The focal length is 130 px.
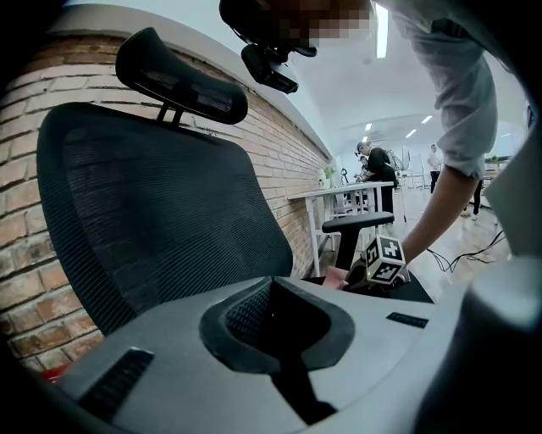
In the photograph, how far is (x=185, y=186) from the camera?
227 mm

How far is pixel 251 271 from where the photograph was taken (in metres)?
0.293

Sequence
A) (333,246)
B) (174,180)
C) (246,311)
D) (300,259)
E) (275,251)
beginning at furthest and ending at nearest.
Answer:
(333,246)
(300,259)
(275,251)
(174,180)
(246,311)

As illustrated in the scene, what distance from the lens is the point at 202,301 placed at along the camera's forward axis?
62 millimetres

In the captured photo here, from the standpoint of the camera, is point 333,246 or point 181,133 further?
point 333,246

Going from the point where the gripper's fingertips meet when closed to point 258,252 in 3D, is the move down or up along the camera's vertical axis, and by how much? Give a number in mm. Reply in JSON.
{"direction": "down", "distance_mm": 45}

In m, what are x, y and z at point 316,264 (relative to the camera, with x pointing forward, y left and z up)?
(0.892, -0.319, -0.366)

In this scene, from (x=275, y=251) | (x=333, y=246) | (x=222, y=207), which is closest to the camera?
(x=222, y=207)

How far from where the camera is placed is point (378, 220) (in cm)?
34.9

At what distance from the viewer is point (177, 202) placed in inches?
8.10

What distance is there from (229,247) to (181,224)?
11.3 centimetres

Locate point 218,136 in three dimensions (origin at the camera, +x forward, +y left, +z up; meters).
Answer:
(0.432, 0.217, 0.311)

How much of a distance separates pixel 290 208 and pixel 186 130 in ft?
2.419

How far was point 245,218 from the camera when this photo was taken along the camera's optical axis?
344 millimetres

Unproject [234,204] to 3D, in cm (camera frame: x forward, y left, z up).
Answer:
(32.8, 10.4, 3.0)

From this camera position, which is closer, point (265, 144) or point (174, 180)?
point (174, 180)

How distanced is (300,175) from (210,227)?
100.2 centimetres

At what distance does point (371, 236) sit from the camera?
0.647 meters

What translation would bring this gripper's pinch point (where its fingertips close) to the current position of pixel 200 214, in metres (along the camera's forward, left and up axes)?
(0.129, 0.157, 0.056)

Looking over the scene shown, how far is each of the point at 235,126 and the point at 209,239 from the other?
0.540 metres

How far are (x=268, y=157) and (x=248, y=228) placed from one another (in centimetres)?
52.9

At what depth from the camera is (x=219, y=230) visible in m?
0.267

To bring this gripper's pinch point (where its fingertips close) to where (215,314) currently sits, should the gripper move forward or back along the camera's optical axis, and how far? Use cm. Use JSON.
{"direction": "back", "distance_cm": 5.7}

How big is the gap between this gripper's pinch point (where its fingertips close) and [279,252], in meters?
0.301

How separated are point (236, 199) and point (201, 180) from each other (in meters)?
0.105

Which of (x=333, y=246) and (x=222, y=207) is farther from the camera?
(x=333, y=246)

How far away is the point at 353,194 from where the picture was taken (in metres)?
0.756
